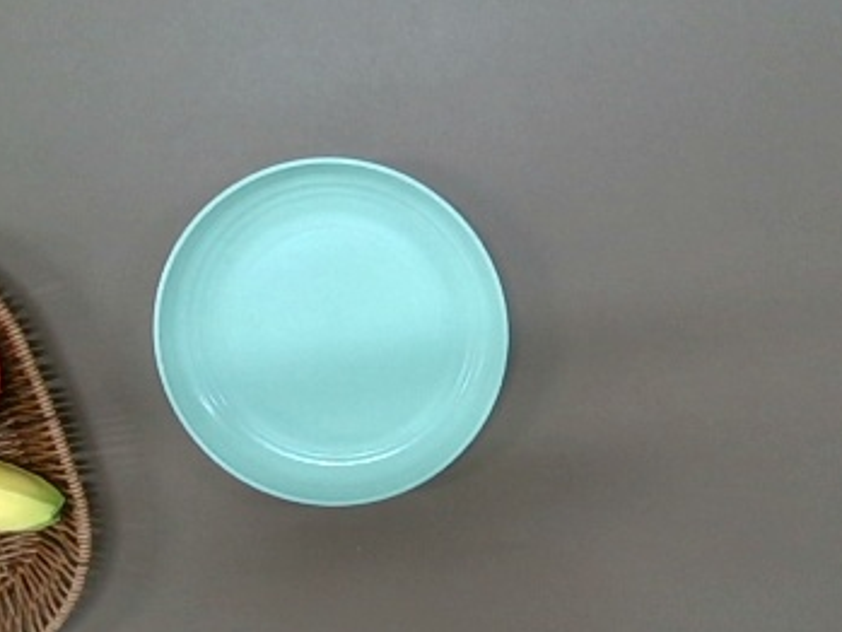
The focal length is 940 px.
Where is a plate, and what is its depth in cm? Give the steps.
Location: (331, 331)
Edge pixels: (153, 331), (507, 331)
Size in the image = 507 - 153 = 354 px
Actual size ~ 19.7 cm
Depth = focal length * actual size / size in the image = 940 * 19.7 / 354 = 52.3 cm
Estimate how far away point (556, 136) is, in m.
0.519
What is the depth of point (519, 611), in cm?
58.6
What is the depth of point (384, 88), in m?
0.513
